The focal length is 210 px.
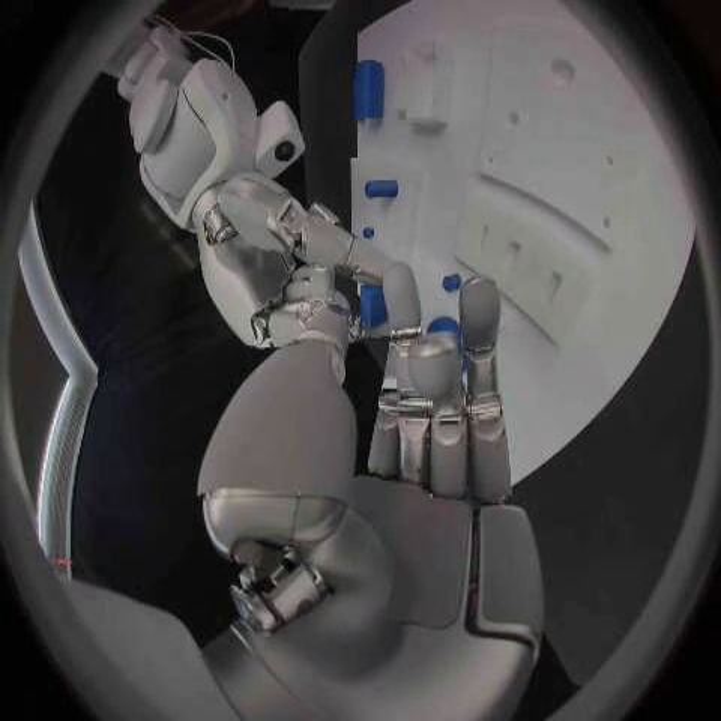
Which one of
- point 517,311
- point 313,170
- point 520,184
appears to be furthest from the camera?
point 313,170

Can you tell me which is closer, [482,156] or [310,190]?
[482,156]

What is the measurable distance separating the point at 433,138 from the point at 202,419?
3.496 feet

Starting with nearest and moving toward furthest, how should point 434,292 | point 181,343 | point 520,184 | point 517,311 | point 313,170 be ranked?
1. point 520,184
2. point 517,311
3. point 434,292
4. point 313,170
5. point 181,343

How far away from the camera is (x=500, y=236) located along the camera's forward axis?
131 millimetres

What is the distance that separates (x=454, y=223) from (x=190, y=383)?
120.7 cm

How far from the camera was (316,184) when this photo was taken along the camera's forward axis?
1.540 ft

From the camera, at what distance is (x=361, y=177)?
10.14 inches

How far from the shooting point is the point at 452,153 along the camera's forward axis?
13.9cm

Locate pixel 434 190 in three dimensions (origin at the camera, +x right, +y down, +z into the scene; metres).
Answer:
(0.069, -0.136, 0.173)

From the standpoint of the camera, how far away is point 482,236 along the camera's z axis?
0.146 m

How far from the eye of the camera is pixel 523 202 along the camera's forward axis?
10.6 centimetres

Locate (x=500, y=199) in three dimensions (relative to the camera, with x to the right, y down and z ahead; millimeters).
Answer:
(105, -100, 120)

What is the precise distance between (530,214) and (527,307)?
2.26 inches

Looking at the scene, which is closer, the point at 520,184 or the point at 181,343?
the point at 520,184

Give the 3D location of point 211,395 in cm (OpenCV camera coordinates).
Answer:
(-73.4, 13.7, 80.6)

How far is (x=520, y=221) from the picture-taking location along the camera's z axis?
11.3 cm

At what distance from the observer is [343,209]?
0.374m

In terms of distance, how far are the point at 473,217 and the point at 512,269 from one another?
0.165ft

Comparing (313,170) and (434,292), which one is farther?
(313,170)

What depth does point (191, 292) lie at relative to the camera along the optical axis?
1103 millimetres

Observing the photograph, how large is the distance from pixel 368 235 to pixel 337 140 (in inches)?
8.21

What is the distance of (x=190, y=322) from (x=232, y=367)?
0.583 metres
